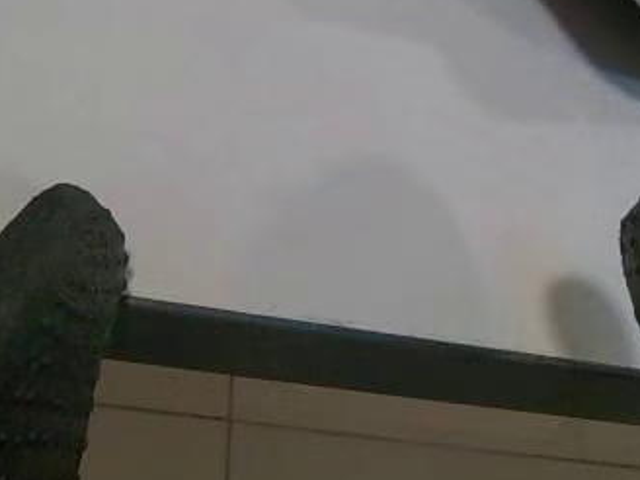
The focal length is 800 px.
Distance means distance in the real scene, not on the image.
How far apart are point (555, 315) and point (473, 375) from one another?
1.6 cm

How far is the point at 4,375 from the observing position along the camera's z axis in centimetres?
6.6

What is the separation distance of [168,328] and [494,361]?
4.8 centimetres

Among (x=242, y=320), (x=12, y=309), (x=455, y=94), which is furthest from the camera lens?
(x=455, y=94)

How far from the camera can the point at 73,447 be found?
3.26 inches

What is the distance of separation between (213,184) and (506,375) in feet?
0.174

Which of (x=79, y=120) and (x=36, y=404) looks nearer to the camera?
(x=36, y=404)

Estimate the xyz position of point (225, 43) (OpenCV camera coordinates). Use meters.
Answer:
(-0.017, -0.036, 0.141)

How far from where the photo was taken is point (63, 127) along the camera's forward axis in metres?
0.121

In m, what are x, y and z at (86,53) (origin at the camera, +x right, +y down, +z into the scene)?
(-0.040, -0.032, 0.132)

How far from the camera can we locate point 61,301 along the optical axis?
0.255 feet

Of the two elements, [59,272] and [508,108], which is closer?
[59,272]

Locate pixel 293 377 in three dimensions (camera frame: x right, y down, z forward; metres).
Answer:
(-0.004, 0.021, 0.121)

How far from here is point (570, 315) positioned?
12.4cm

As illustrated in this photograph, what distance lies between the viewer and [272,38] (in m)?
0.145

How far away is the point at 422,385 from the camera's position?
12.4 cm

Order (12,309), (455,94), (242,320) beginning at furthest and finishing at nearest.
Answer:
1. (455,94)
2. (242,320)
3. (12,309)

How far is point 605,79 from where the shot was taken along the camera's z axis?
164mm

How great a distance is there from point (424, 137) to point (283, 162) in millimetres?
28

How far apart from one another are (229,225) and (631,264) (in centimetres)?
5.5

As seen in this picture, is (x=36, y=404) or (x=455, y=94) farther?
(x=455, y=94)

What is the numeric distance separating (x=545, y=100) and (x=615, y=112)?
15mm

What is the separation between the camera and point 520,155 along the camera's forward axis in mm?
144
